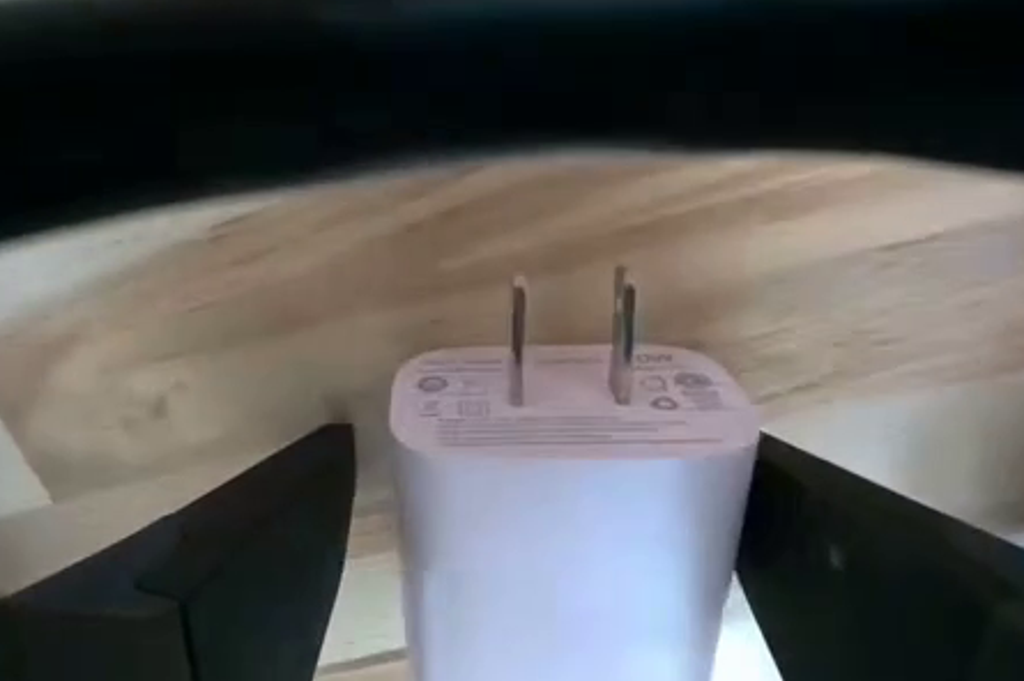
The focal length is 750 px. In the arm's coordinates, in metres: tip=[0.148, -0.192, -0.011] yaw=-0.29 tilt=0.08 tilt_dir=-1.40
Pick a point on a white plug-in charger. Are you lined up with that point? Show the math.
White plug-in charger: pixel (571, 525)
Spot straight below the gripper: (539, 459)
Error right in the image ≈ 0.001 m
Error up in the image ≈ 0.008 m, after correcting for the viewing angle (in raw pixels, the point is below the landing spot)
Image right, in the arm's axes = (cos(yaw), sin(yaw)) = (cos(-0.29), sin(-0.29)) = (0.958, -0.286)
Image up, in the arm's axes = (-sin(yaw), cos(yaw)) = (0.286, 0.958)
Move = error right × image right + error up × image up = 0.001 × (0.958, -0.286) + 0.008 × (0.286, 0.958) = (0.003, 0.007) m
New position = tip + move = (0.148, -0.192) + (0.003, 0.007) = (0.151, -0.185) m
Length of the move = √(0.003² + 0.007²) = 0.008 m
Lined up (within 0.02 m)? 0.008 < 0.02, so yes
